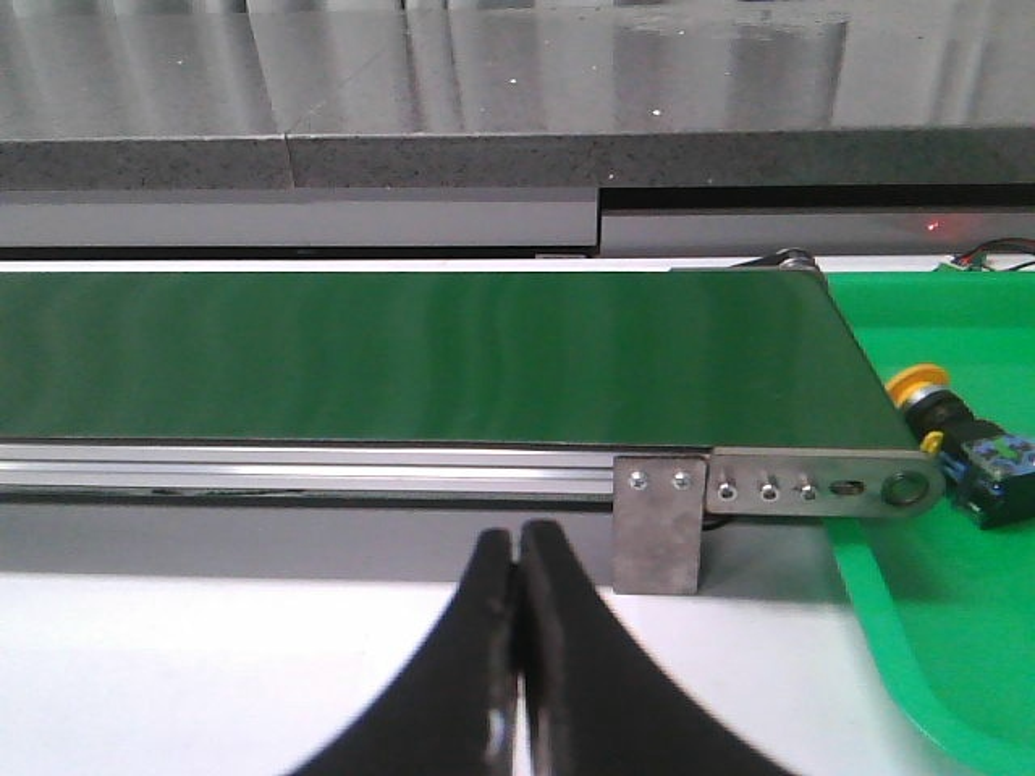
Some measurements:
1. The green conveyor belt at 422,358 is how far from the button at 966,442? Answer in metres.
0.238 metres
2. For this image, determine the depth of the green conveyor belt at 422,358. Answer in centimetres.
34.9 centimetres
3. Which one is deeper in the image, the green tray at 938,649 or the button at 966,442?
the button
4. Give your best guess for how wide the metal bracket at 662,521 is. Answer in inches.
1.3 inches
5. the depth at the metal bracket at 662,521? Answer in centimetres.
30.2 centimetres
